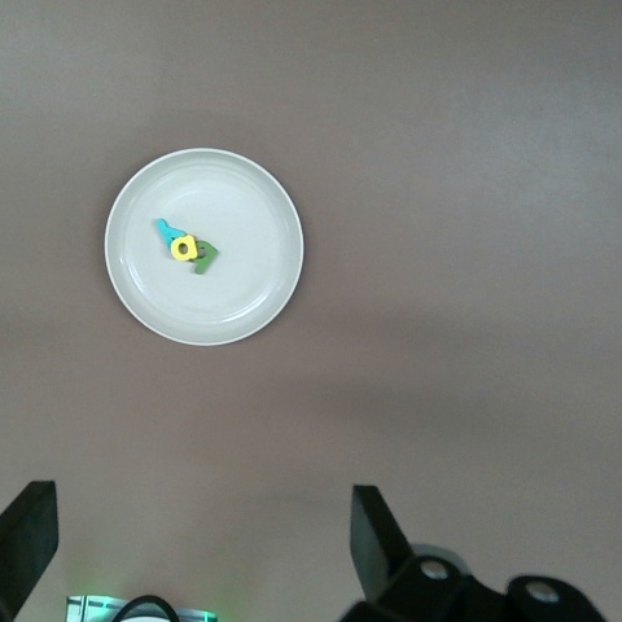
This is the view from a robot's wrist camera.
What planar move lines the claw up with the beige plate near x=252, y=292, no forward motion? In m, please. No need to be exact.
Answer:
You'd go 0.03 metres to the right and 0.04 metres up.
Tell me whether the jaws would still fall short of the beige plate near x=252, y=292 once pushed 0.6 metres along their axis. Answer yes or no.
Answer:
No
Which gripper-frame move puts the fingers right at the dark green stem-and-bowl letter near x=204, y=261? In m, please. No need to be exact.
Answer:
You'd move 0.02 metres to the left, 0.07 metres up and 0.37 metres forward.
